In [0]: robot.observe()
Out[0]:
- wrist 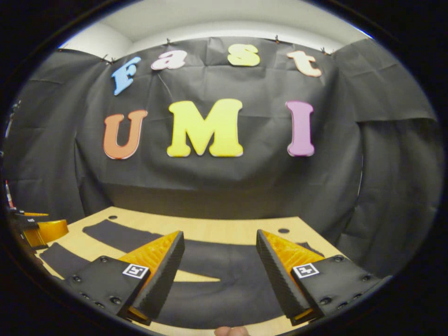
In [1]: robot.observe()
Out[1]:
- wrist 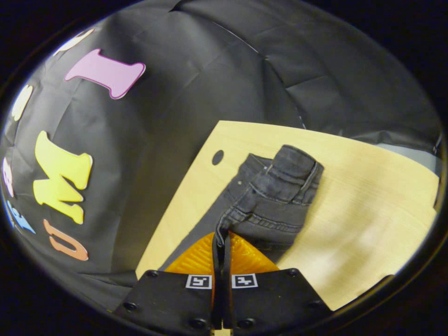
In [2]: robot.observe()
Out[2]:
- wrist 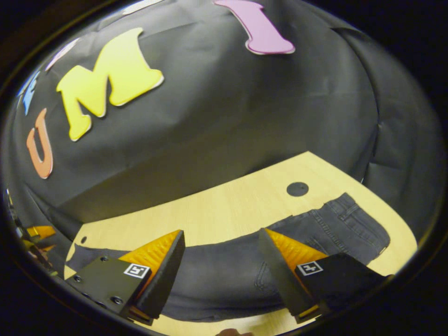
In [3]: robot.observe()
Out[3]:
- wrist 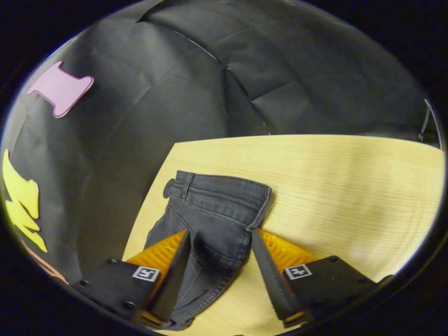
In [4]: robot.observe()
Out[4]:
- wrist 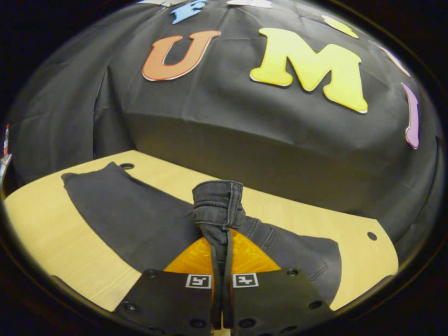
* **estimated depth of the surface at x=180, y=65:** 362 mm
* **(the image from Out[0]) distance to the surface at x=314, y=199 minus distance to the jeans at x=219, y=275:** 407 mm
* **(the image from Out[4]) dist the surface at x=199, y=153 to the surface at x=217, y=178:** 108 mm
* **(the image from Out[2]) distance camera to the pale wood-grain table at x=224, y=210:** 326 mm
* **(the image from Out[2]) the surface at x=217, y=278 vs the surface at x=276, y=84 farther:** The surface at x=276, y=84
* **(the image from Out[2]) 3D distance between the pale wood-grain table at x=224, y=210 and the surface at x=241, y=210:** 41 mm
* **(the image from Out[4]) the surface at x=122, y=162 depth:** 429 mm
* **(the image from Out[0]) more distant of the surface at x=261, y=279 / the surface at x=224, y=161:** The surface at x=224, y=161
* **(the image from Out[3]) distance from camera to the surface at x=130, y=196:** 413 mm
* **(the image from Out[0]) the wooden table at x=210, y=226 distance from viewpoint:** 639 mm
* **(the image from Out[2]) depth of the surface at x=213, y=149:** 370 mm
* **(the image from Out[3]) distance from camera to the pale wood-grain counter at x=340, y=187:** 111 mm
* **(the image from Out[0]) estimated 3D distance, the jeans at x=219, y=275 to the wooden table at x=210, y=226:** 344 mm
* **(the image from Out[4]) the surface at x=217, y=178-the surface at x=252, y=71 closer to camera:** The surface at x=252, y=71
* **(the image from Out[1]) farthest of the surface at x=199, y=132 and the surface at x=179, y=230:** The surface at x=199, y=132
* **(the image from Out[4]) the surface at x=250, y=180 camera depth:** 443 mm
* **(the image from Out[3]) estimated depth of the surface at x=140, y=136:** 423 mm
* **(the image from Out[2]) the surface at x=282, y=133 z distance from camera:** 392 mm
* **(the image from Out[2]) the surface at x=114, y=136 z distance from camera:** 289 mm
